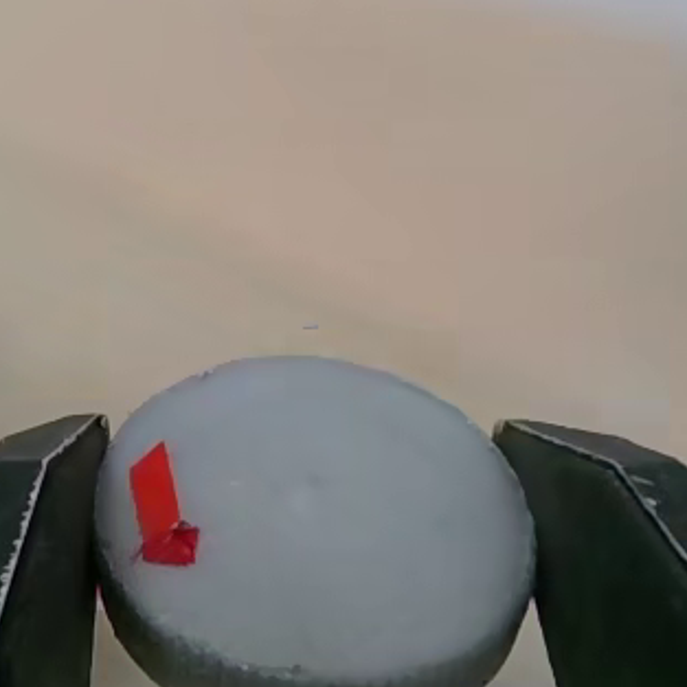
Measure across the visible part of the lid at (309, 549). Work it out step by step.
True size ≈ 4.3 cm
Endpoints: (99, 549), (534, 549)
Size in pixels = 534 - 99 = 435 px
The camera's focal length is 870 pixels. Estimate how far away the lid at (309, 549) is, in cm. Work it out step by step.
Depth = focal length * true size / size in pixels = 870 * 4.3 / 435 = 8.6 cm
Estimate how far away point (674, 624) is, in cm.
6.5
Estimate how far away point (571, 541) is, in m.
0.083
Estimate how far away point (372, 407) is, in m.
0.097
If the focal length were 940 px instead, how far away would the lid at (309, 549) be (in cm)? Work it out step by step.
Depth = focal length * true size / size in pixels = 940 * 4.3 / 435 = 9.3 cm
